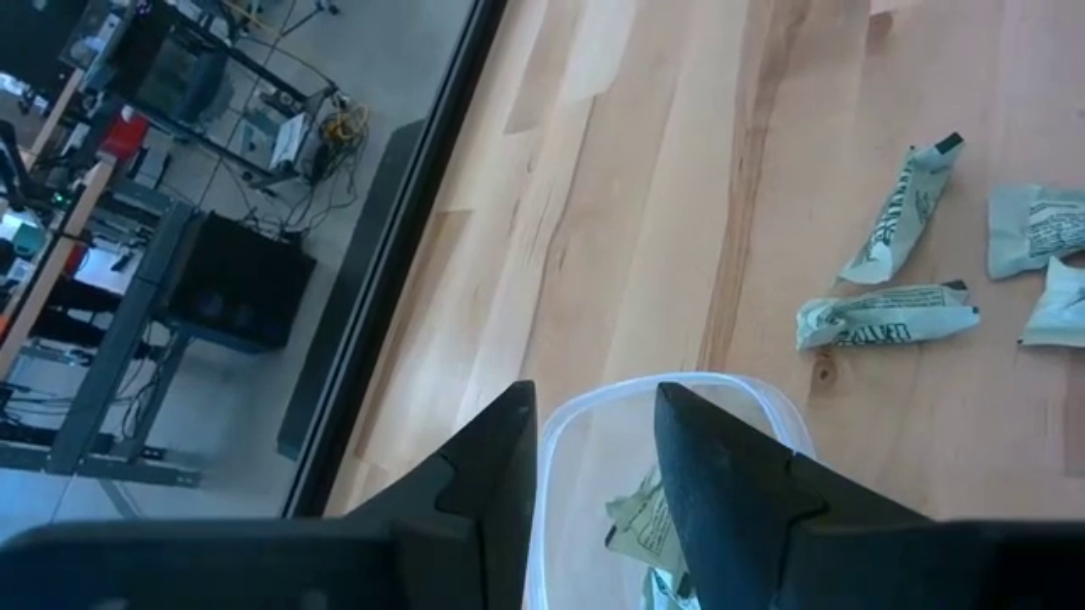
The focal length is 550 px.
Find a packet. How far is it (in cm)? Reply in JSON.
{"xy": [909, 205], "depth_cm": 17.7}
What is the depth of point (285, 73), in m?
3.298
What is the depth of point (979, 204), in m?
0.176
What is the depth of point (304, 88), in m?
3.117
